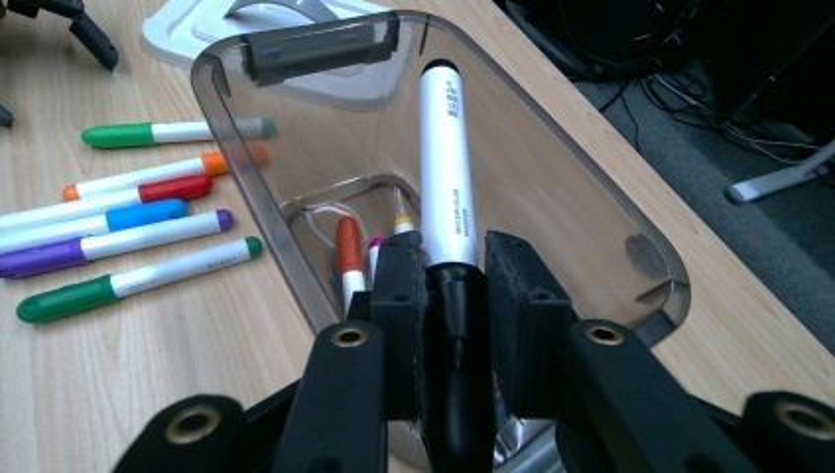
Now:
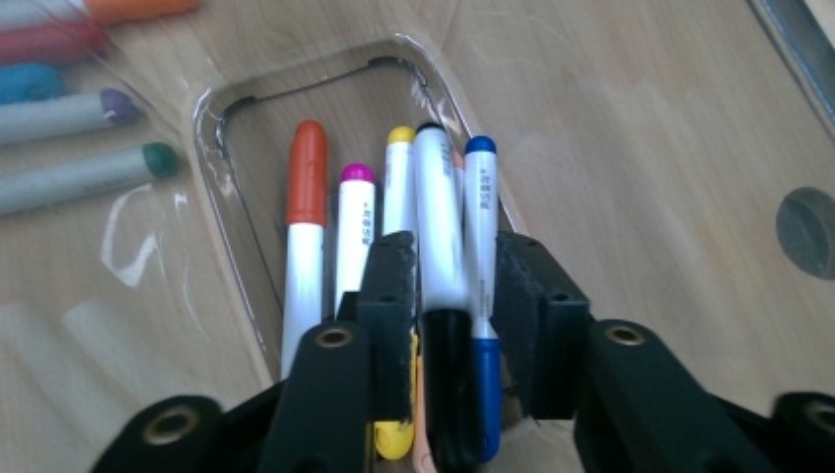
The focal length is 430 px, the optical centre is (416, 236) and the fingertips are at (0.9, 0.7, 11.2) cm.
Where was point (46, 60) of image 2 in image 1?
[179, 196]
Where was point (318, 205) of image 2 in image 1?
[358, 260]
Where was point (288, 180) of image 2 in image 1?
[337, 250]
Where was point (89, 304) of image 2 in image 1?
[210, 340]
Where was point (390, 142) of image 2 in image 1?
[397, 224]
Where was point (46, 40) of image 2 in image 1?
[178, 186]
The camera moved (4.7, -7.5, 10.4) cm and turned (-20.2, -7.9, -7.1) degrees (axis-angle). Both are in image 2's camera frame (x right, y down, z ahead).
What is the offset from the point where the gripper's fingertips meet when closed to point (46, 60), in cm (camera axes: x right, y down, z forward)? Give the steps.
In image 1: (179, 196)
Lens distortion: small
Without the rotation = (179, 196) rotated by (20.2, 7.9, 7.1) degrees = (247, 11)
Disparity in x = 247 - 46 = 201 px
Pixels from centre = 247 - 416 = -169 px
Depth = (focal length · move right - pixels from centre · move ahead) / disparity = (430 · 4.7 - (-169) · 10.4) / 201 = (2021 - (-1757.6)) / 201 = 3778.6 / 201 = 18.8 cm
Right of the camera ≈ -16.4 cm
Down from the camera ≈ -7.8 cm
From the fingertips = (right, down, depth) - fingertips = (-16.4, -7.8, 18.8) - (0.9, 0.7, 11.2) = (-17.3, -8.5, 7.6) cm
Between the fingers? no
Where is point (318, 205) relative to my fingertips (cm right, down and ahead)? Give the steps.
In image 1: (358, 260)
Lens distortion: small
Without the rotation = (358, 260) rotated by (20.2, 7.9, 7.1) degrees = (424, 101)
Disparity in x = 424 - 318 = 106 px
Pixels from centre = 424 - 416 = 8 px
Depth = (focal length · move right - pixels from centre · move ahead) / disparity = (430 · 4.7 - 8 · 10.4) / 106 = (2021 - 83.2) / 106 = 1937.8 / 106 = 18.3 cm
Right of the camera = (x - centre x) · depth / focal length = (318 - 416) · 18.3 / 430 = -4.2 cm
Down from the camera = (y - centre y) · depth / focal length = (205 - 236) · 18.3 / 430 = -1.3 cm
From the fingertips = (right, down, depth) - fingertips = (-4.2, -1.3, 18.3) - (0.9, 0.7, 11.2) = (-5.1, -2.0, 7.1) cm
Between the fingers? no
